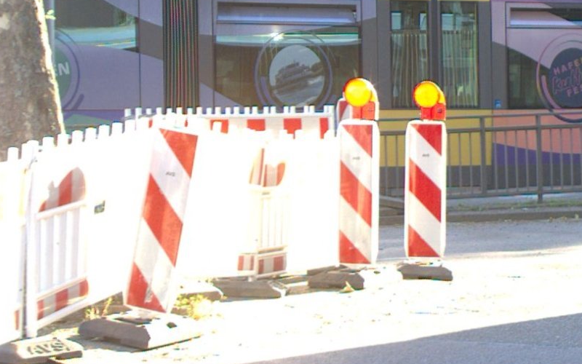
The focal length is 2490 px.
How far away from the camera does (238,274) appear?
16.1m

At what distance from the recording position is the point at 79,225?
522 inches

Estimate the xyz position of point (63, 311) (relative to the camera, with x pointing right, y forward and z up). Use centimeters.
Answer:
(-121, 1322, -68)

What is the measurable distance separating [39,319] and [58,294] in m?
0.20

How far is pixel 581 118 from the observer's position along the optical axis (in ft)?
97.4

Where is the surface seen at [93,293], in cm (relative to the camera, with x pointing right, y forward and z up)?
(-107, 1348, -59)

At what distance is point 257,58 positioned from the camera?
1098 inches

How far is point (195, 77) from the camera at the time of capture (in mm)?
27518

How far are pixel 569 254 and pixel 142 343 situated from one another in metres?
9.03

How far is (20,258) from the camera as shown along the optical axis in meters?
12.4

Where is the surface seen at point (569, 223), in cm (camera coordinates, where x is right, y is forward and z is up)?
(287, 2566, -42)

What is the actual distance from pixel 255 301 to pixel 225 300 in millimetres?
1933

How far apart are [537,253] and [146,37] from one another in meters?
6.63

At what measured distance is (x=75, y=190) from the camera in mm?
13165

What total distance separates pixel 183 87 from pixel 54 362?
38.3ft

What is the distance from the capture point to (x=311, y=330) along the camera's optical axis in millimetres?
15139

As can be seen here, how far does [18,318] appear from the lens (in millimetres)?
12405
